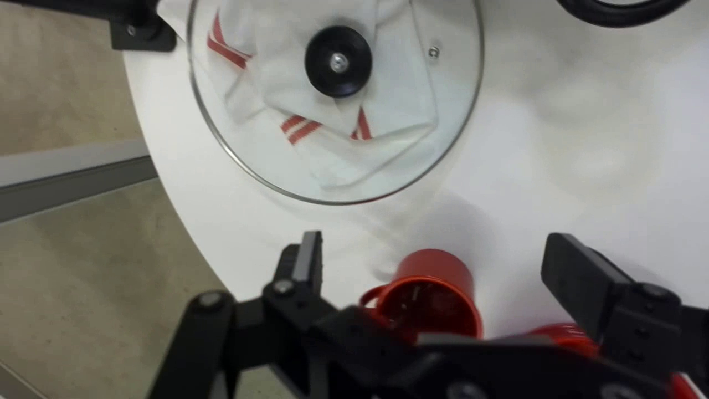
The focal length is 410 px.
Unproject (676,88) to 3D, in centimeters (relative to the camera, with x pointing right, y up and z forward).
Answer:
(25.5, 8.8, 32.1)

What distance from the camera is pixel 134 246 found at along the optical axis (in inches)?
67.02

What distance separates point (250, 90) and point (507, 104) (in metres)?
0.253

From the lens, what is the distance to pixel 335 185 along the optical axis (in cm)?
43.2

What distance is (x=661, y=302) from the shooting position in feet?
0.365

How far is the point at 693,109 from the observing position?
1.056 ft

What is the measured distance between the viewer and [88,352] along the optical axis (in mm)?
1942

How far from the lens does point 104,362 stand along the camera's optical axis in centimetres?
193.0

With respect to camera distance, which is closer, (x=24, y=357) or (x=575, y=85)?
(x=575, y=85)

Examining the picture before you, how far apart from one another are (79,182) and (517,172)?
0.671 m

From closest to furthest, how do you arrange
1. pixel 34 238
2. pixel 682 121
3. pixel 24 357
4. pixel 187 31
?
pixel 682 121 < pixel 187 31 < pixel 34 238 < pixel 24 357

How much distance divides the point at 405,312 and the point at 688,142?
0.277 metres

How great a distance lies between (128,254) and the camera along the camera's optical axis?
1.723 m

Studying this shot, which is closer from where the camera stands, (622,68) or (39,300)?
(622,68)

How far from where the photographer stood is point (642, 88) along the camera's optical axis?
12.92 inches

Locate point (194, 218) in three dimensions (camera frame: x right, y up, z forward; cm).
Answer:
(-19.9, -2.4, 50.6)

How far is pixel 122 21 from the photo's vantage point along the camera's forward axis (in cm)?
40.6

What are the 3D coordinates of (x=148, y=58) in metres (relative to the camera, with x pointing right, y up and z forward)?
(-0.236, 0.162, 0.466)

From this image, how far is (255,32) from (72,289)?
197.8 centimetres

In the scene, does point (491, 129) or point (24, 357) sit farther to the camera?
point (24, 357)

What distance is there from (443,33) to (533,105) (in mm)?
101

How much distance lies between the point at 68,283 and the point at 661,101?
2236 mm

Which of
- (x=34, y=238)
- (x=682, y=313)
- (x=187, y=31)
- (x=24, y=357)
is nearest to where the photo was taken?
(x=682, y=313)
